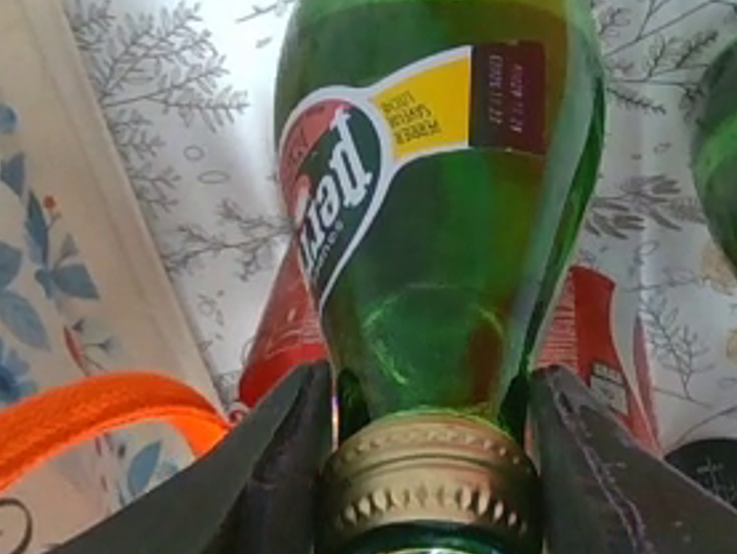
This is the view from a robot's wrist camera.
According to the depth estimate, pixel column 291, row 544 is 0.089 m from the camera.
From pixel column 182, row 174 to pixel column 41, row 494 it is 0.145 m.
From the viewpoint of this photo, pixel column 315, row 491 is 0.104 m away.
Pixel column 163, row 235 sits 0.400 m from the camera.
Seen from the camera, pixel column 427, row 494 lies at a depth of 0.120 m.
